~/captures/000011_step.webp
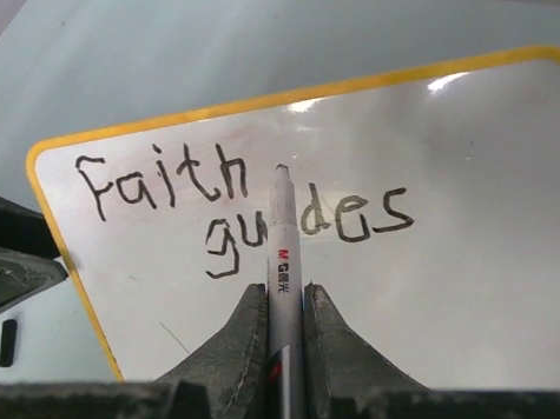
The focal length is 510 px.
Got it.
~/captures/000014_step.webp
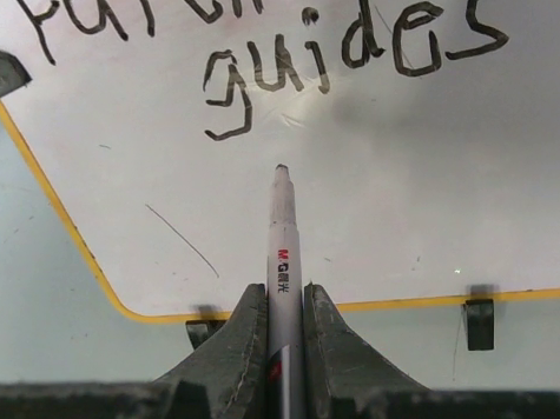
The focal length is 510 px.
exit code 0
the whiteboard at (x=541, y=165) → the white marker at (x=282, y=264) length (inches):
5.2
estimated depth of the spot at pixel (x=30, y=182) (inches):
14.8
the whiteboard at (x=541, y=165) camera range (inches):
8.2
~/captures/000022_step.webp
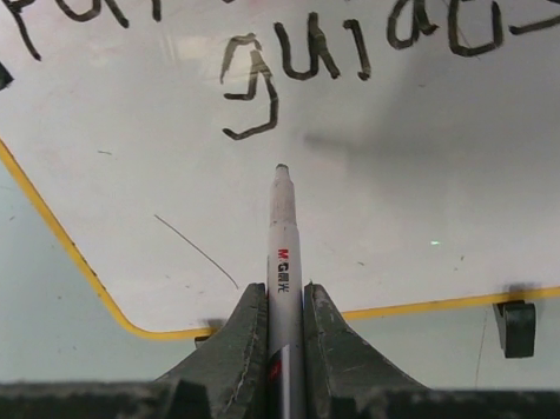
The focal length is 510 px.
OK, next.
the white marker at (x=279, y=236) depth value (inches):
5.8
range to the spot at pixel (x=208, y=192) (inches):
8.5
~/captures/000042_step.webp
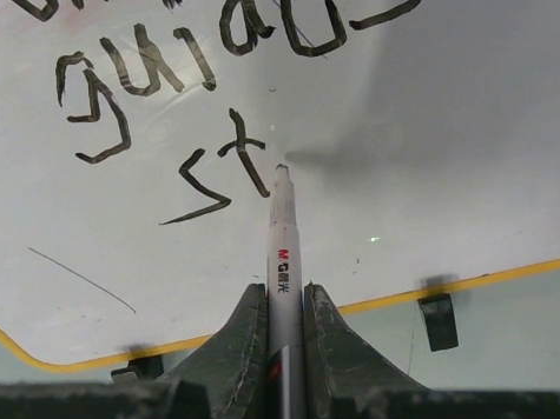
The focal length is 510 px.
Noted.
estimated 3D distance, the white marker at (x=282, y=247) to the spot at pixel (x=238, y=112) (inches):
2.1
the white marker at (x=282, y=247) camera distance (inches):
5.6
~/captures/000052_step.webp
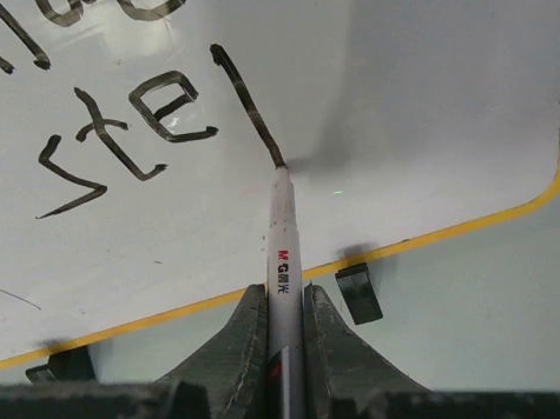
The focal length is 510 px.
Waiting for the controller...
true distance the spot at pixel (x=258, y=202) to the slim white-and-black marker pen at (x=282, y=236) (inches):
1.8
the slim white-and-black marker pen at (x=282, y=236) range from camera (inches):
5.7
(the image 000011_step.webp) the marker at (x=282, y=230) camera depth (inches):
5.8
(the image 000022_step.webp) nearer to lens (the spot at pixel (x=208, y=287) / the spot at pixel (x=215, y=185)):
spot at pixel (x=215, y=185)
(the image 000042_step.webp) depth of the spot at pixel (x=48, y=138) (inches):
6.9
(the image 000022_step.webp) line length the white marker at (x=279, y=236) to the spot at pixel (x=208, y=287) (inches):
4.5
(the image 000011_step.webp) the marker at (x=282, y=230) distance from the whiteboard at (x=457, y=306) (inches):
6.5
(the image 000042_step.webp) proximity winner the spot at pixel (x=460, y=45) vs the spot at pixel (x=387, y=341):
spot at pixel (x=460, y=45)
